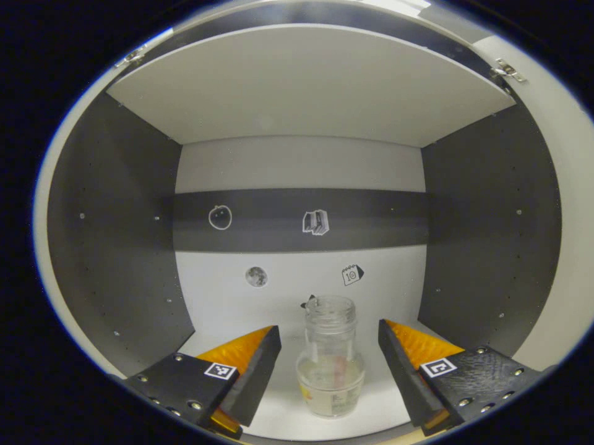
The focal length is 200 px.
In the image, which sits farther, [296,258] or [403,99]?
[296,258]

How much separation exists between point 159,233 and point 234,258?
15.2 centimetres

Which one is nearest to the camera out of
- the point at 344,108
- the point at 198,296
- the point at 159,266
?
the point at 344,108

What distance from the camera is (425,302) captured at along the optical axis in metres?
0.325

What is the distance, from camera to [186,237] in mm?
332

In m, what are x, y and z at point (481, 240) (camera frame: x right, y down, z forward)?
(0.274, 0.030, 0.199)

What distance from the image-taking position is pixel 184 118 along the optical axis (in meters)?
0.245

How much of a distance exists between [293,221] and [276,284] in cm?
12.9

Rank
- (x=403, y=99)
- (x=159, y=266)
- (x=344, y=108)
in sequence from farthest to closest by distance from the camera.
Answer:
(x=159, y=266) → (x=344, y=108) → (x=403, y=99)

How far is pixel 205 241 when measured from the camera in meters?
0.332

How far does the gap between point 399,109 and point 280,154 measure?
226 mm

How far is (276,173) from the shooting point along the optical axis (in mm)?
345

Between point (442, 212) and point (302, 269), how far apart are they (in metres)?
0.290

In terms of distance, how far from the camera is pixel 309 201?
342 mm

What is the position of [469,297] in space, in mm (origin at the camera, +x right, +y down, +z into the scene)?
(274, 140, 204)

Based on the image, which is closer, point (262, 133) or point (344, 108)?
point (344, 108)

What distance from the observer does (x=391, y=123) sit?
0.271 metres

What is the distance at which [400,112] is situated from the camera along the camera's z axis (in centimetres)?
23.2

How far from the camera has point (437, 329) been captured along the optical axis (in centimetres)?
26.7

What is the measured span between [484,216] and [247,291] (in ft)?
1.366

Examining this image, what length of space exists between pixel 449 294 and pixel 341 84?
420 millimetres

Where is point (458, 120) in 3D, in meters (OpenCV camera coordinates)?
(0.256, -0.197, 0.199)

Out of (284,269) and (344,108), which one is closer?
(344,108)
